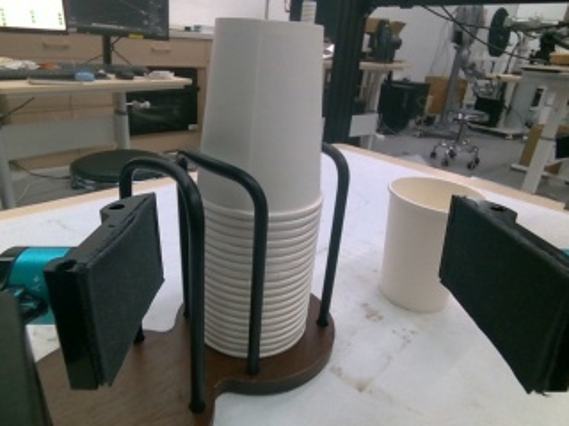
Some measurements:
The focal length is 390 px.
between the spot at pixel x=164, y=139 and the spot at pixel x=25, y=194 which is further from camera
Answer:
spot at pixel x=164, y=139
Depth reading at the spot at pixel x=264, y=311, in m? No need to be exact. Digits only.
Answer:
0.2
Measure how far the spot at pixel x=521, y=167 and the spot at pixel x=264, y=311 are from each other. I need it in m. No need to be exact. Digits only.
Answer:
3.6
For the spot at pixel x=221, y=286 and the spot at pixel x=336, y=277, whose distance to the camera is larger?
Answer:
spot at pixel x=336, y=277
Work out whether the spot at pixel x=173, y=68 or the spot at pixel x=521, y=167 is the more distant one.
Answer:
spot at pixel x=521, y=167
